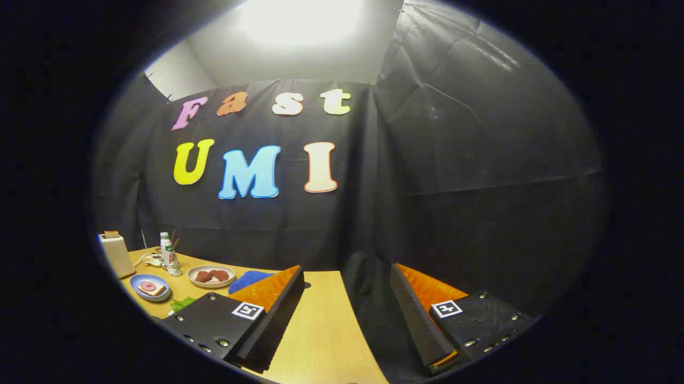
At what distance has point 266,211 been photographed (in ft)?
2.607

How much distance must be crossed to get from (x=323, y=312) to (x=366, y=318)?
570 mm

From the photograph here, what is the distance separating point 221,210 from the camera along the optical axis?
29.13 inches

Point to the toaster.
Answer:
(116, 255)

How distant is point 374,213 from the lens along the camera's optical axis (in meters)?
0.899

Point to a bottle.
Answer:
(169, 254)

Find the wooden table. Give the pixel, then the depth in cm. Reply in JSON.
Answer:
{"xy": [320, 320], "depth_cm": 31.6}

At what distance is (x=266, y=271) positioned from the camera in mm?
633

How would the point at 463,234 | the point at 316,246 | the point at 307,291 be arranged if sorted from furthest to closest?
1. the point at 316,246
2. the point at 307,291
3. the point at 463,234

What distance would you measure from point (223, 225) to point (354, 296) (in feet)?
2.670

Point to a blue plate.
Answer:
(160,296)

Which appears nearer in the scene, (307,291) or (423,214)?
(307,291)

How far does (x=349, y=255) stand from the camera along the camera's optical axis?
873mm

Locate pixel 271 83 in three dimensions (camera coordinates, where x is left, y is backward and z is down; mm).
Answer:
(557, -924, -982)

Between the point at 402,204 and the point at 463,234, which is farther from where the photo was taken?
the point at 402,204

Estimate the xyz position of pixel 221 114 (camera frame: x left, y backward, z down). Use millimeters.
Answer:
(847, -812, -651)

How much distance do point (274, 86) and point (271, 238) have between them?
3.834ft

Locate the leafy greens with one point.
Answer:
[181,304]

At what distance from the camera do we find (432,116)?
55.8cm

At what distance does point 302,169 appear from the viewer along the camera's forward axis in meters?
0.872

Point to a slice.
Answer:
[111,234]

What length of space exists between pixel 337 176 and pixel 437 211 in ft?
1.778

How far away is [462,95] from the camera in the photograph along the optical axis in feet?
1.286
